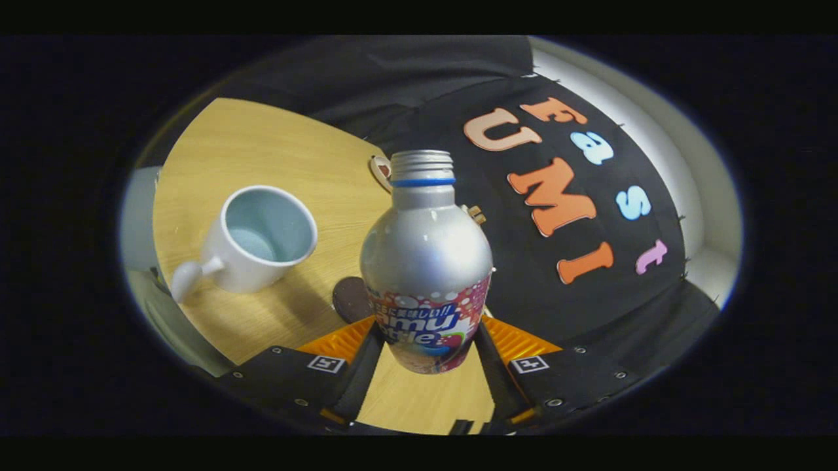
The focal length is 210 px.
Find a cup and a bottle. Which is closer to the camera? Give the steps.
Cup: at (260, 241), depth ≈ 18.0 cm
Bottle: at (426, 252), depth ≈ 8.6 cm
Depths: 8.6 < 18.0
Answer: bottle
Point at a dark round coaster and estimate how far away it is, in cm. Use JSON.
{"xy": [350, 301], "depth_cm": 26.9}
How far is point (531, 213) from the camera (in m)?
0.711
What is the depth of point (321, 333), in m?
0.204
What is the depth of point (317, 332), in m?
0.199
